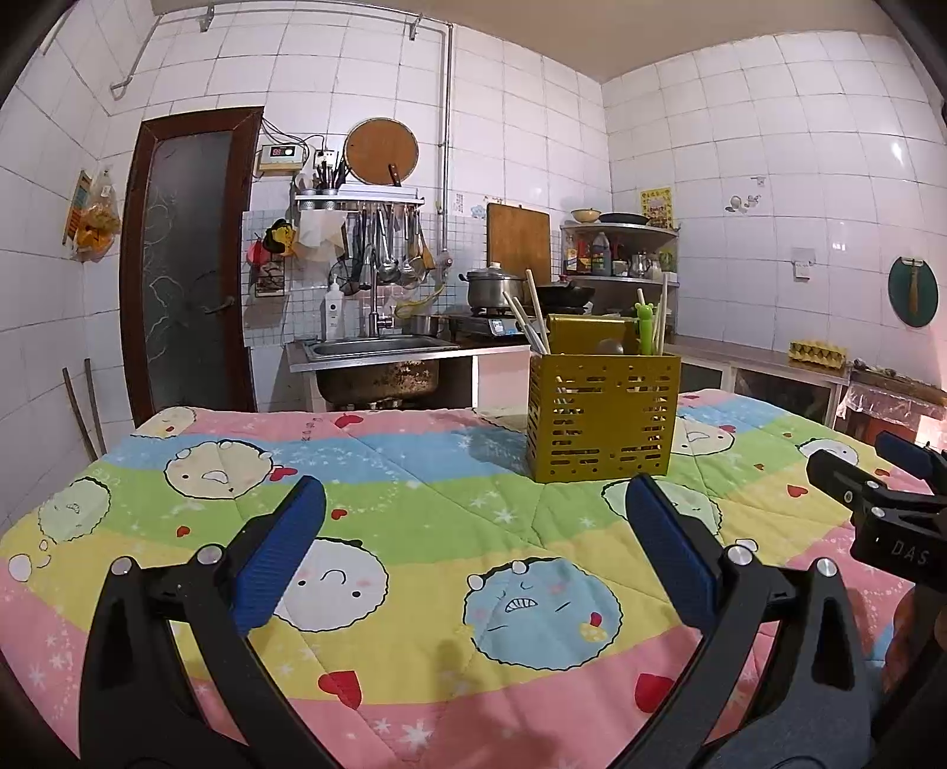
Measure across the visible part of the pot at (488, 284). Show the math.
Real size ≈ 24.8 cm
Edge pixels: (468, 295), (523, 279)
Apparent size = sqrt((523 - 468)^2 + (295 - 279)^2) = 57 px
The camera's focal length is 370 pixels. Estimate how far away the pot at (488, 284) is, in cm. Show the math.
Distance from the camera = focal length * real size / apparent size = 370 * 24.8 / 57 = 161.0 cm
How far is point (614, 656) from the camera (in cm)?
14.4
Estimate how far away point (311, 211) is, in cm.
126.0
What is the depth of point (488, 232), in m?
1.837
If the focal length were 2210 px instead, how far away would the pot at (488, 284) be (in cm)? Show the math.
Distance from the camera = focal length * real size / apparent size = 2210 * 24.8 / 57 = 961.5 cm
